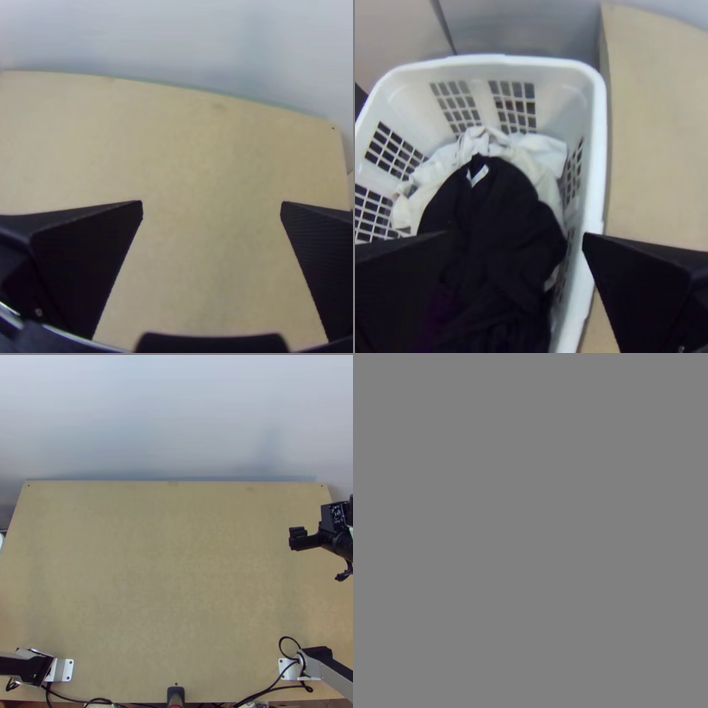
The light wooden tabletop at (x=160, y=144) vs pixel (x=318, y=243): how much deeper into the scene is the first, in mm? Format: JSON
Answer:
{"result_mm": 378}
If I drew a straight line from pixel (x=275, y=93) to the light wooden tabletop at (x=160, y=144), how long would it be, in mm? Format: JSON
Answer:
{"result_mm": 336}
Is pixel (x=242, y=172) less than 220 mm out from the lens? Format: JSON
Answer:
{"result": false}
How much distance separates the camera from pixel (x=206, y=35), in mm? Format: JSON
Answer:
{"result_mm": 428}
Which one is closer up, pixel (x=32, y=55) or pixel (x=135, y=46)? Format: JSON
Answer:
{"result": "pixel (x=135, y=46)"}
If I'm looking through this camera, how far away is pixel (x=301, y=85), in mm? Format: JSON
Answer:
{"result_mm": 470}
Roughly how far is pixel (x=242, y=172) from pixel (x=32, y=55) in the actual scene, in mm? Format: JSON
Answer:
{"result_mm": 781}
